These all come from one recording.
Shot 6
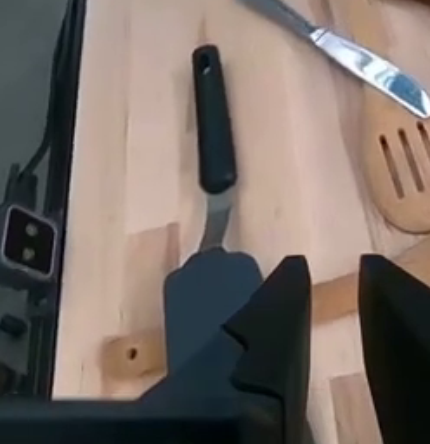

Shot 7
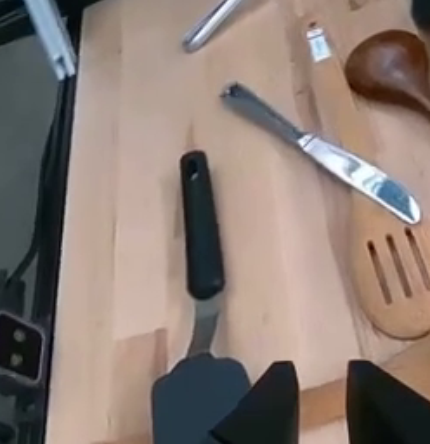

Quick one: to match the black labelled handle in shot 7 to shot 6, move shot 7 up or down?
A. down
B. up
B
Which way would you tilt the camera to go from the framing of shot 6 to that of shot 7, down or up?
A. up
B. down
A
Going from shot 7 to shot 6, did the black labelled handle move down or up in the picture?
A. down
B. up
B
